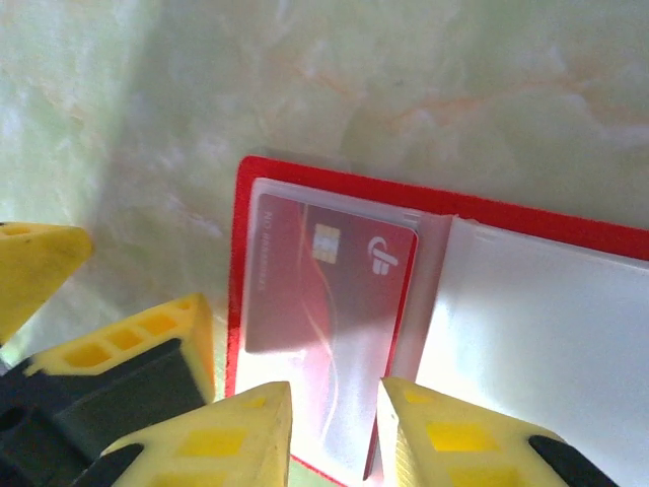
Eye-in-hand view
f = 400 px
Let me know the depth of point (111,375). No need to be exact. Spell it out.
eleven centimetres
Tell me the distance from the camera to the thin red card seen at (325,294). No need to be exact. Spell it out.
twelve centimetres
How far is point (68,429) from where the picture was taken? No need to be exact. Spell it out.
ten centimetres
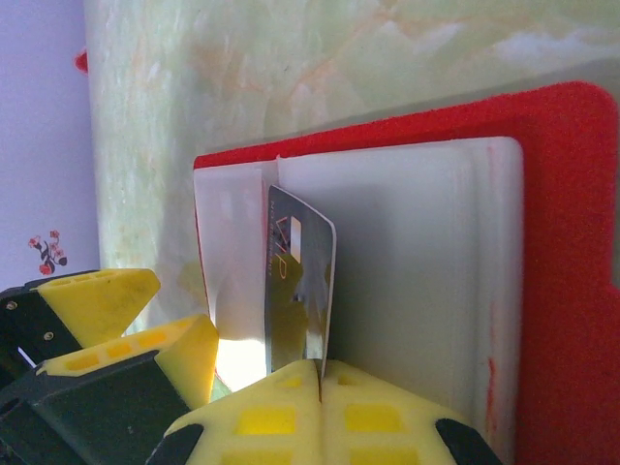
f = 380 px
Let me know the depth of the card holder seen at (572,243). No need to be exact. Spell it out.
six centimetres
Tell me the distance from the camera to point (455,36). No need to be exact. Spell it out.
seven centimetres
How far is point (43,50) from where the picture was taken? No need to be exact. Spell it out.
fifty centimetres
